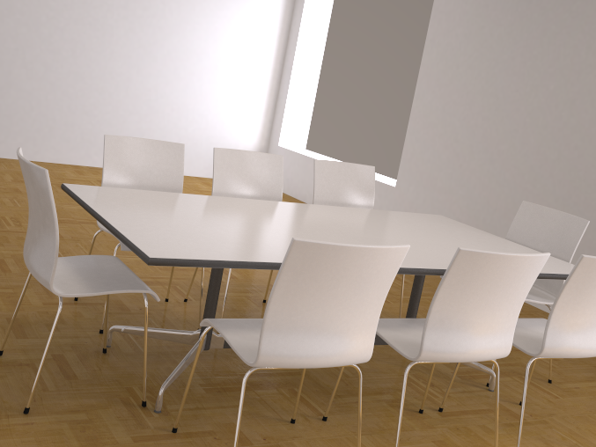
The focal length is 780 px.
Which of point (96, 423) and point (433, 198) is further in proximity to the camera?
point (433, 198)

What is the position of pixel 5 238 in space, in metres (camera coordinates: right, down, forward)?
(-1.97, 0.10, 5.18)

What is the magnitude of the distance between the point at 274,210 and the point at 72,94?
5063 millimetres

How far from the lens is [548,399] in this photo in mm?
4229

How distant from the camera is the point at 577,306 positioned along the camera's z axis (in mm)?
3334

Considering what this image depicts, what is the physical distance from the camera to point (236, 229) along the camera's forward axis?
3.40m

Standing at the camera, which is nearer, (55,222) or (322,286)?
(322,286)

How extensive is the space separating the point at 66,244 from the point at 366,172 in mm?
2112

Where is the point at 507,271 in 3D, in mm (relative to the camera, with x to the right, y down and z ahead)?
(776, 176, 2969)

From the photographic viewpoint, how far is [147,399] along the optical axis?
326 centimetres

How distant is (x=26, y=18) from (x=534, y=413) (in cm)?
634

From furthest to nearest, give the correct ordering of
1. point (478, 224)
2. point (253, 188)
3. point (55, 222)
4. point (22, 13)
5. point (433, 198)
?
point (22, 13) → point (433, 198) → point (478, 224) → point (253, 188) → point (55, 222)

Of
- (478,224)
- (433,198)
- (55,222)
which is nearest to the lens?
(55,222)

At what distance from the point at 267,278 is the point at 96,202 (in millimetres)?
2240

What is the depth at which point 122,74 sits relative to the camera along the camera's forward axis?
8.54m

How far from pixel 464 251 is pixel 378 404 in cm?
116

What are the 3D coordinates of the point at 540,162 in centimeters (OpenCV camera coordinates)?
(189, -48, 618)

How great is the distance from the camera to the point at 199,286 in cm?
497

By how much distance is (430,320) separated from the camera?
296 cm

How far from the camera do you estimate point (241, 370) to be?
376 cm

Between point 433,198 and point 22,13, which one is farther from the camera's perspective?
point 22,13

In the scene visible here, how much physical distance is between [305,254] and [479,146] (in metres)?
4.57

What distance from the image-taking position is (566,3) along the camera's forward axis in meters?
6.04
